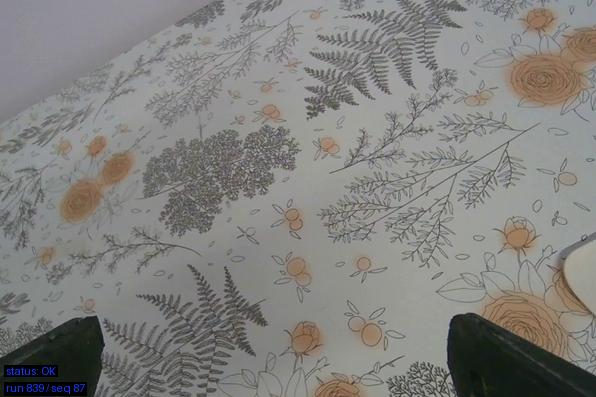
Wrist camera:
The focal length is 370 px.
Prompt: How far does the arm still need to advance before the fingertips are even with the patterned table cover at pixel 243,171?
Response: 0.195 m.

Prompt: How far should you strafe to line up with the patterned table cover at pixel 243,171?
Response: 0.022 m left.

